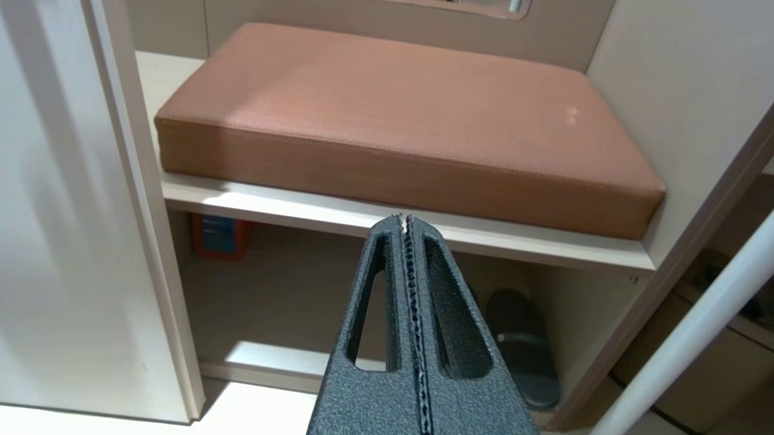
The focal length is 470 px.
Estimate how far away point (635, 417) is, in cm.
70.4
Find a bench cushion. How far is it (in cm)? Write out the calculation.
Position in the image: (398, 110)
Opposite edges: (176, 91), (646, 160)
Size in the image = √((646 - 176)² + (160 - 91)²) = 475 px
Physical size ≈ 66.5 cm
Depth = focal length × physical size / size in the image = 470 × 66.5 / 475 = 65.8 cm
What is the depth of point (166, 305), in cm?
63.2
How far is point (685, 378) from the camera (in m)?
0.87
